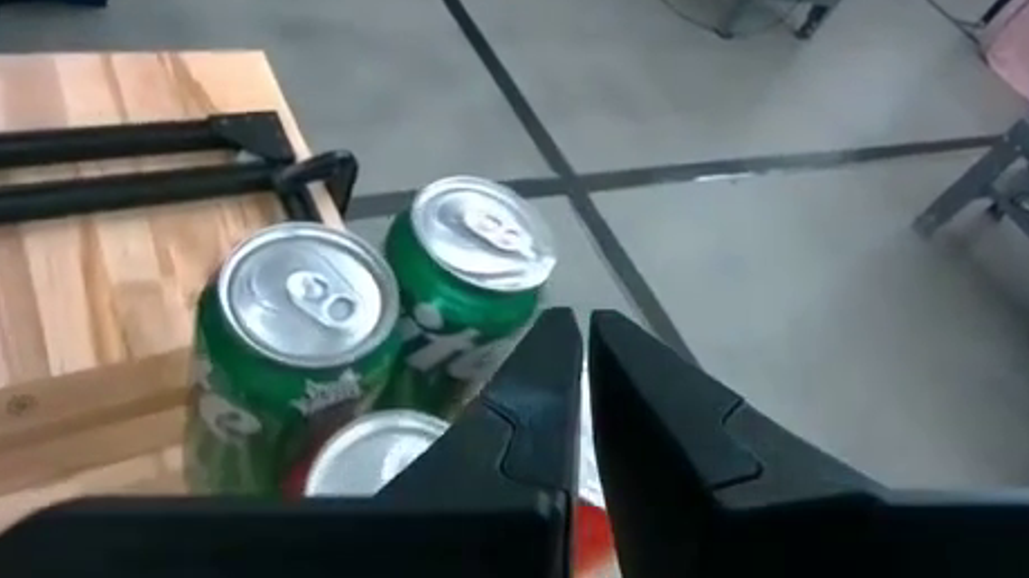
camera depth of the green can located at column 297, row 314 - 21.9 cm
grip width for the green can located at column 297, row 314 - 6.0 cm
